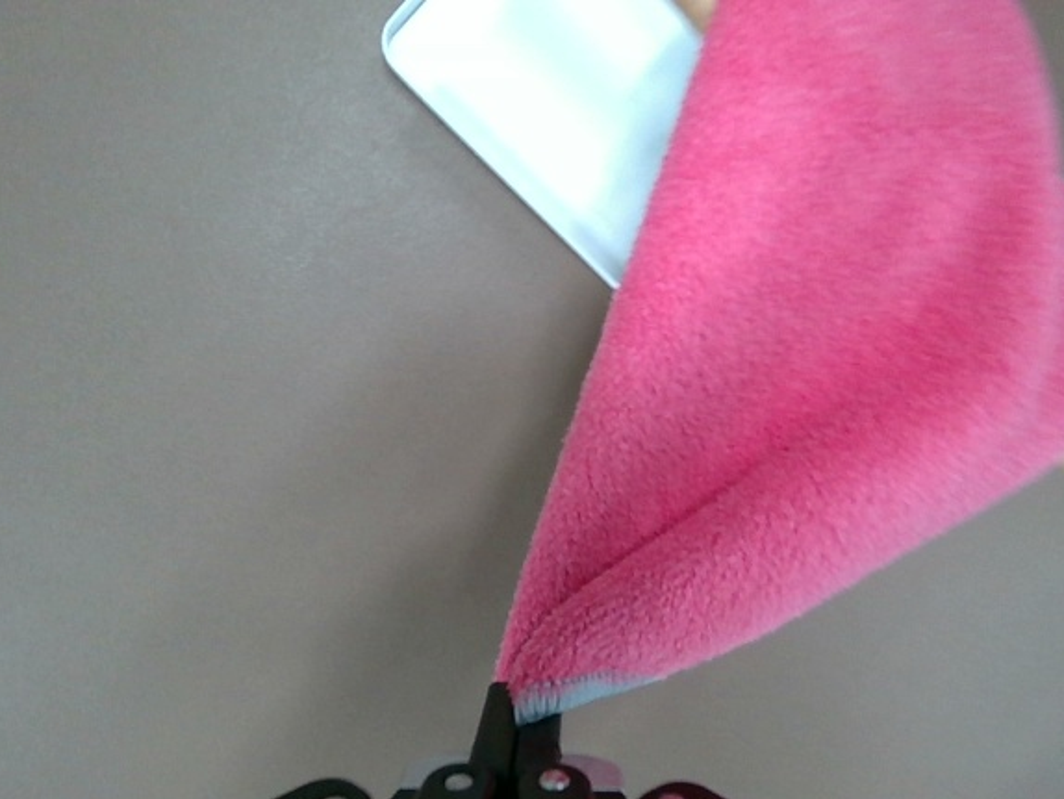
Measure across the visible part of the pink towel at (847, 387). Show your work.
Actual size ≈ 12.5 cm
Endpoints: (611, 307), (1059, 460)
Size in the image = sqrt((1059 - 611)^2 + (460 - 307)^2) = 473 px
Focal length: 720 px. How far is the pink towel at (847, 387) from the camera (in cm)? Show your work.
Distance from the camera = focal length * actual size / size in the image = 720 * 12.5 / 473 = 19.0 cm
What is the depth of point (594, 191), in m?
0.265
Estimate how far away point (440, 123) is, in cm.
25.2
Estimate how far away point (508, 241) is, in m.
0.265
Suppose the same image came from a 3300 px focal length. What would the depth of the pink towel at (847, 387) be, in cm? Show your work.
Distance from the camera = focal length * actual size / size in the image = 3300 * 12.5 / 473 = 87.2 cm
